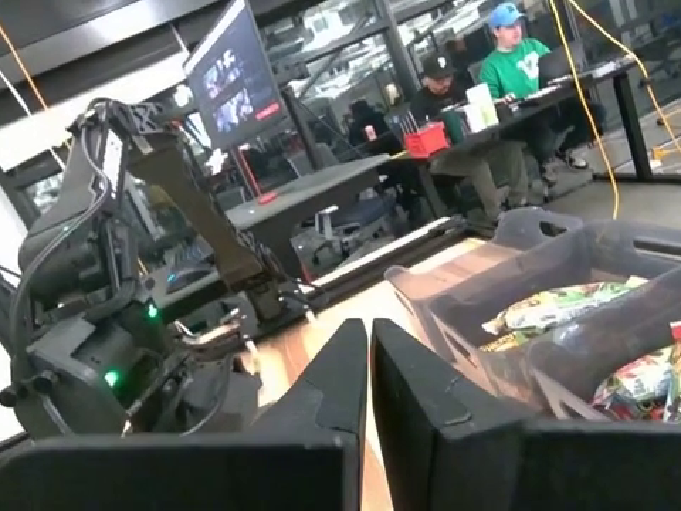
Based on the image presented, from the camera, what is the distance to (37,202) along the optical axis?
11.155 feet

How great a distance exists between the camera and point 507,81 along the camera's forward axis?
3.004 metres

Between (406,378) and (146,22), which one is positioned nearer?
(406,378)

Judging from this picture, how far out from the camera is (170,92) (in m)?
3.461

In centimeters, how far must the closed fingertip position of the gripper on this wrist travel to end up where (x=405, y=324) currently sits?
51.4

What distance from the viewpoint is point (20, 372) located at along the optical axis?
0.873 feet

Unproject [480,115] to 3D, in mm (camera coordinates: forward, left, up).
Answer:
(2519, -756, 758)

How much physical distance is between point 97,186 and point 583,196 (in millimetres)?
3571

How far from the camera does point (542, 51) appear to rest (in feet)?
9.654

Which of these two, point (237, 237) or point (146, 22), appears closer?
point (237, 237)

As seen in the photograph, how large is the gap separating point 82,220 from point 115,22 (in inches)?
144.14

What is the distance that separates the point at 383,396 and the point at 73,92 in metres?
3.978

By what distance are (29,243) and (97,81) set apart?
3.632 metres

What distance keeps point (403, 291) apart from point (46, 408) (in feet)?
1.235

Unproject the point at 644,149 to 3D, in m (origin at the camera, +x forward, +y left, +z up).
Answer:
(3.046, -1.982, 0.689)

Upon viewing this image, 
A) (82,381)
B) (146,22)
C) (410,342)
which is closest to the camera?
(410,342)

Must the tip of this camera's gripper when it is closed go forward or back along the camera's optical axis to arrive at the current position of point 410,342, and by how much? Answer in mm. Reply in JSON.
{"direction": "back", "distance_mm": 20}

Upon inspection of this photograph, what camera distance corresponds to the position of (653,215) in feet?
8.623

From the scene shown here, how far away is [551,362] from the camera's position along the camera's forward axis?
311 millimetres

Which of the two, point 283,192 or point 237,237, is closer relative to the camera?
point 237,237

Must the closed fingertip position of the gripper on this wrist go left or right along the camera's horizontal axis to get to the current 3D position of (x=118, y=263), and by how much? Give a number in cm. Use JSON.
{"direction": "left", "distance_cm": 16.8}

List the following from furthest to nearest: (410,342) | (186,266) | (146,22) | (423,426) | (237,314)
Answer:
(146,22), (186,266), (237,314), (410,342), (423,426)

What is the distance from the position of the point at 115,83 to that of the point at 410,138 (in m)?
2.297

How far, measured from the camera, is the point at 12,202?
3.370 metres

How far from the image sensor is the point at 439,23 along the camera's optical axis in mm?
3520

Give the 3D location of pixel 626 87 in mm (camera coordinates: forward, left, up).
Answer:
(2886, -1767, 1041)

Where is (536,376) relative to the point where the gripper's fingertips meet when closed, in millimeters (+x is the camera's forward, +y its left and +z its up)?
(193, -121, -60)
